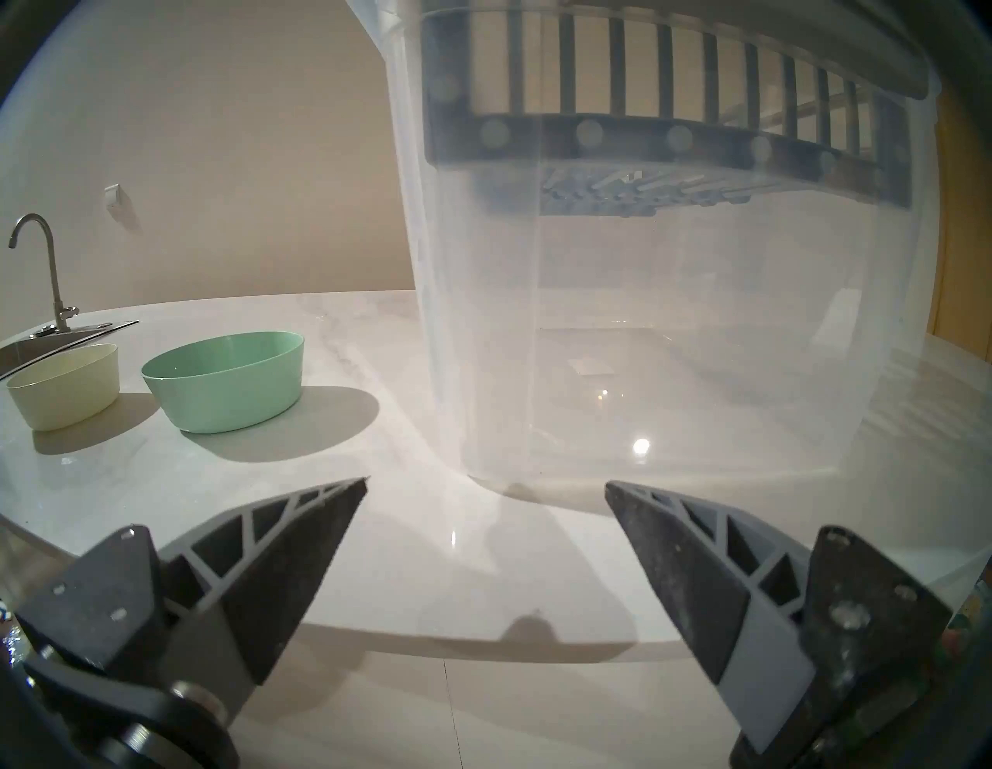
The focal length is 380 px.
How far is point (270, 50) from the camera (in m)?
0.91
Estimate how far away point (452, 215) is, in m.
0.13
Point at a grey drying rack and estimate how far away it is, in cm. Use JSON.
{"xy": [667, 117], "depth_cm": 12.0}
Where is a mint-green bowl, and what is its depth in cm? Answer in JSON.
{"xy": [224, 382], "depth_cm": 22.0}
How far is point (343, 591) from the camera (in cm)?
12.8
